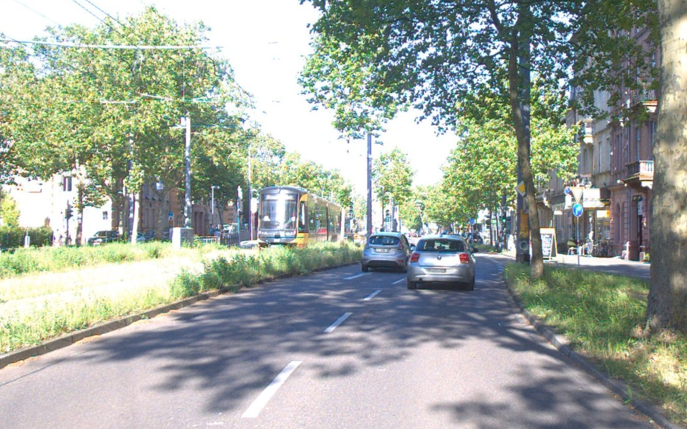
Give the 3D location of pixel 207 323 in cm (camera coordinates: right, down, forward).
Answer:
(-221, 170, 1384)

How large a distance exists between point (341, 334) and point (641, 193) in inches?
1474

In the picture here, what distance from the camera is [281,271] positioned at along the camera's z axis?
25.5 meters

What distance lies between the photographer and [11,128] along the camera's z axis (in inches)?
1777

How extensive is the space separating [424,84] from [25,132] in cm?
2865

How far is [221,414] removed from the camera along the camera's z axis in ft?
23.0

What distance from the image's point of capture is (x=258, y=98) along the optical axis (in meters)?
80.8

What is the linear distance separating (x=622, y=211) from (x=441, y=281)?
110 feet

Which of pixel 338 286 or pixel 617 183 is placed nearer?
pixel 338 286

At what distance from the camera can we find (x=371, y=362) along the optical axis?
9.80m

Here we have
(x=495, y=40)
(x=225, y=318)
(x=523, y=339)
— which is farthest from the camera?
(x=495, y=40)

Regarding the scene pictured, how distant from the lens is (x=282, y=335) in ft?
40.6

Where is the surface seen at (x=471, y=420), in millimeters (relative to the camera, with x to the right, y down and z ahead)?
(1048, 1609, 6742)

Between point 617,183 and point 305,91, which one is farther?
point 617,183

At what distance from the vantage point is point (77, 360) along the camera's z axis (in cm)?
987

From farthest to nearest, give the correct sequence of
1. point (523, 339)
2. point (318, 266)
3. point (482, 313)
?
point (318, 266) → point (482, 313) → point (523, 339)

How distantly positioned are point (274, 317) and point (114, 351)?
15.1ft

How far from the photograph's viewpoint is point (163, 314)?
14.7 meters

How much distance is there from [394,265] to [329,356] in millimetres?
19827

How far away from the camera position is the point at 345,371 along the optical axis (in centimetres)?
914

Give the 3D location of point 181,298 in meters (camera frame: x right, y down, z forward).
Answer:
(-3.09, 1.54, 16.31)

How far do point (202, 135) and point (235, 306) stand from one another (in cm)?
6443

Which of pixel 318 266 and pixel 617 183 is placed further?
pixel 617 183
